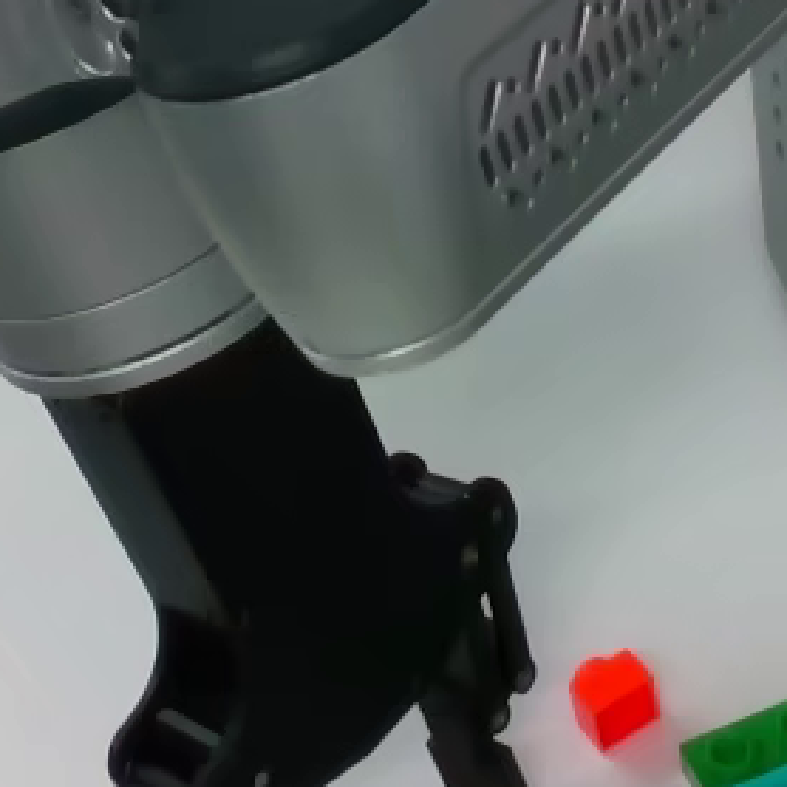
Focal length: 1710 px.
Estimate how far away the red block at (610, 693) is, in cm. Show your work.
True span: about 1.8 cm
Edges: (590, 660), (635, 732)
Apparent span = sqrt((635 - 590)^2 + (732 - 660)^2) = 85 px
Depth = focal length * true span / apparent span = 1710 * 1.8 / 85 = 36.2 cm
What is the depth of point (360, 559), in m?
0.289
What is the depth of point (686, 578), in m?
0.397
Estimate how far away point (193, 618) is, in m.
0.279
